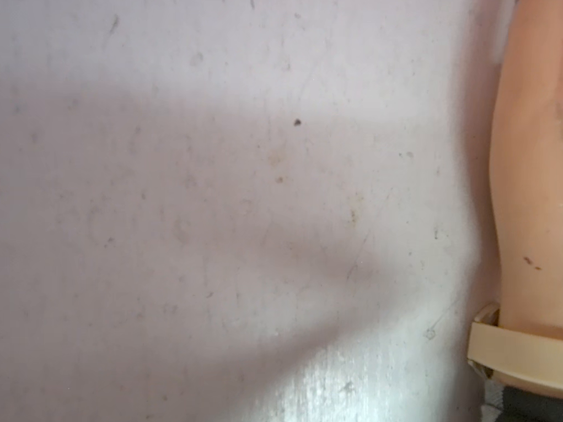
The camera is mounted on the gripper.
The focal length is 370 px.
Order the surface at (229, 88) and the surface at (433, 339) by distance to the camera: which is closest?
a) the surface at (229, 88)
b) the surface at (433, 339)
a) the surface at (229, 88)
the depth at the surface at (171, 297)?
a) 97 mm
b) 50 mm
a) 97 mm
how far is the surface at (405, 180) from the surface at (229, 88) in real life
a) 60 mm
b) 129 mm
a) 60 mm
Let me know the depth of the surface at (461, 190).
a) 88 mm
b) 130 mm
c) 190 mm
b) 130 mm
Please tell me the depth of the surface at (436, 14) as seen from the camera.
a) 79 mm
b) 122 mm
b) 122 mm
